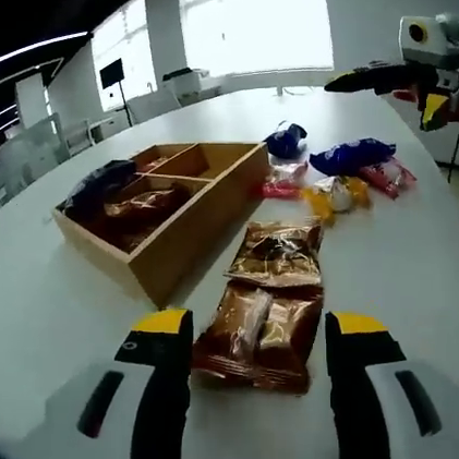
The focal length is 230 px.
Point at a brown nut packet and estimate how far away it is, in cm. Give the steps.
Location: (278, 252)
Opposite edges: (238, 251), (317, 251)
Apparent size = 317 - 238 = 79 px
Real size: about 5.8 cm
Depth = focal length * real size / apparent size = 230 * 5.8 / 79 = 16.9 cm
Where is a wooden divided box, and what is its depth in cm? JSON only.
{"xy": [222, 176], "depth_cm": 19.4}
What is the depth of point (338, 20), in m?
1.52
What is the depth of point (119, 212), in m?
0.17
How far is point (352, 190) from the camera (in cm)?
20.8
